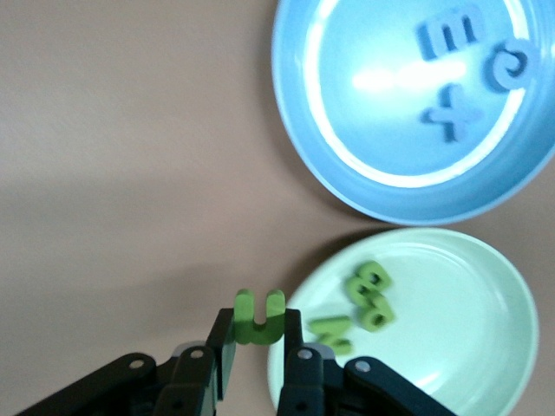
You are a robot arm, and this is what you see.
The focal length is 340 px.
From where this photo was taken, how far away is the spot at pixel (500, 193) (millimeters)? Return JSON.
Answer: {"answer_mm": 223}
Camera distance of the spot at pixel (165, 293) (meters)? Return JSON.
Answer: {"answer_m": 0.233}
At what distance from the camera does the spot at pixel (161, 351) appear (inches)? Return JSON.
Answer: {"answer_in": 9.5}
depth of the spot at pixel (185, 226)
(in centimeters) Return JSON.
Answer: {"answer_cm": 22.5}
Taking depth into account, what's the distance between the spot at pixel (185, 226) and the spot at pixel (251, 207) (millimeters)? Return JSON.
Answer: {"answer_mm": 46}
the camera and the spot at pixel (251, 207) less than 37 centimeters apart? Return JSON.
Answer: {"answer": true}
